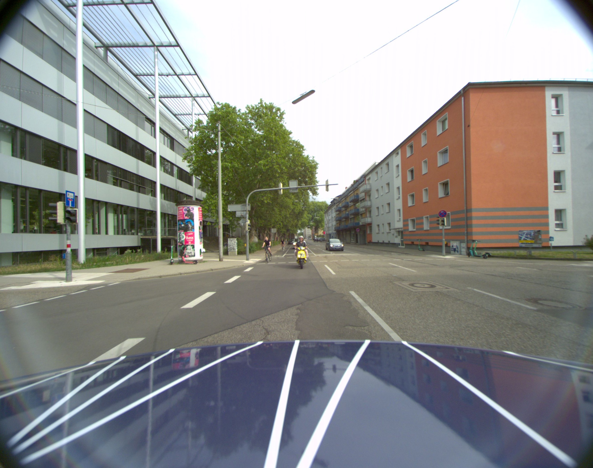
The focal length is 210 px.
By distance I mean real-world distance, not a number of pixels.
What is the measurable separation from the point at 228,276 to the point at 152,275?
3803mm

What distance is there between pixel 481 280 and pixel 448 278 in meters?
1.04

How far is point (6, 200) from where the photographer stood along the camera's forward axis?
13.4 metres

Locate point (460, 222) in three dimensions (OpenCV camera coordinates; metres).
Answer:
(12.59, -1.08, 16.06)

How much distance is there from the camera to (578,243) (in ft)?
49.0

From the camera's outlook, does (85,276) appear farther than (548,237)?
No

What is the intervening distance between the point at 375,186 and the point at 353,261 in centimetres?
2215

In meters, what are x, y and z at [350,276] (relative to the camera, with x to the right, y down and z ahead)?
(2.37, 1.79, 9.37)

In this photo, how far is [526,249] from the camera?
12561 mm

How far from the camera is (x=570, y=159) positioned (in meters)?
14.9

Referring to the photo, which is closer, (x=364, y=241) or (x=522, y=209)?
(x=522, y=209)

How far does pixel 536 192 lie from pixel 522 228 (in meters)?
2.73

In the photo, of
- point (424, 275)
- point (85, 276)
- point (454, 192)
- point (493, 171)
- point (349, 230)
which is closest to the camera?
point (424, 275)

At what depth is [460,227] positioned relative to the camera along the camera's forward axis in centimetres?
1604

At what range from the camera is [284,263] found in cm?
1423

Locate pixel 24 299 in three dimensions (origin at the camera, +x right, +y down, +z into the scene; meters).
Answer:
(-8.56, 1.99, 6.53)

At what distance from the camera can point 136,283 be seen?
28.6 feet

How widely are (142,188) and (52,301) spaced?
2219 centimetres

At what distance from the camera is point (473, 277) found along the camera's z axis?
8557 millimetres

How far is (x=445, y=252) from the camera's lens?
58.8 ft

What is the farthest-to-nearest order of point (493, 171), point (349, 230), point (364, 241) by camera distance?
point (349, 230), point (364, 241), point (493, 171)

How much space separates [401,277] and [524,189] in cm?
1442

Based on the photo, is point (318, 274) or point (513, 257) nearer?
point (318, 274)
